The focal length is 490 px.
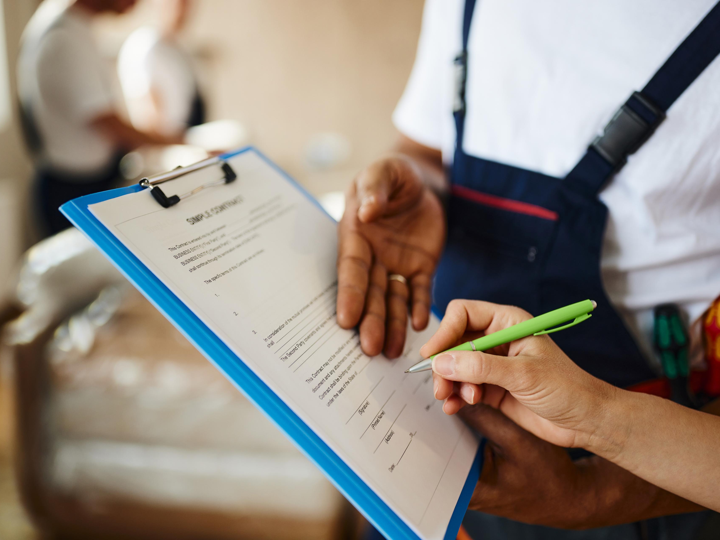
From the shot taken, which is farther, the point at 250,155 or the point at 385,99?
the point at 385,99

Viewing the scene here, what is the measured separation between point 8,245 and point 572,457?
10.2 ft

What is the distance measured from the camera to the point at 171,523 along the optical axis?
143 centimetres

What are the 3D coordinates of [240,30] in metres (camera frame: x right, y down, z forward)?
(-0.75, -1.50, 3.09)

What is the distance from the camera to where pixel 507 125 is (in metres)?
0.68

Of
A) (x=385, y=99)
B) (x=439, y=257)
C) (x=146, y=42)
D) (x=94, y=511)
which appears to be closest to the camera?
(x=439, y=257)

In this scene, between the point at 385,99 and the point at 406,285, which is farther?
the point at 385,99

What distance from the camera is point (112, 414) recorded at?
1.41m

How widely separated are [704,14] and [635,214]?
0.23 meters

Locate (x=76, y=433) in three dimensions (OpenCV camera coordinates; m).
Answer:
(-0.80, 0.46, 1.41)

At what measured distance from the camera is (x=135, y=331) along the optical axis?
152 cm

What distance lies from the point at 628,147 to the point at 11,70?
351cm

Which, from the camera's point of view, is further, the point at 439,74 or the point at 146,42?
the point at 146,42

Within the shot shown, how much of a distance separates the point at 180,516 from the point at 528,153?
1.36m

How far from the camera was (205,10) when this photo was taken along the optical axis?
3067 millimetres

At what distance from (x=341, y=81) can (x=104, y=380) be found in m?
2.37

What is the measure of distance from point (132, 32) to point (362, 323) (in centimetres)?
335

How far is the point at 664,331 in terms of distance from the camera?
619 mm

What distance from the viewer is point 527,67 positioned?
651mm

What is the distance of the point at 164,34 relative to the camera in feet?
8.87

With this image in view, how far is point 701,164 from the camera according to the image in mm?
547

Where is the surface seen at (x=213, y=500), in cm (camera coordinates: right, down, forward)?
(-41, 64, 138)

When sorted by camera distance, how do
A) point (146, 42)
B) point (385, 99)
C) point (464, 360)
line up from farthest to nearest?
point (385, 99) > point (146, 42) > point (464, 360)
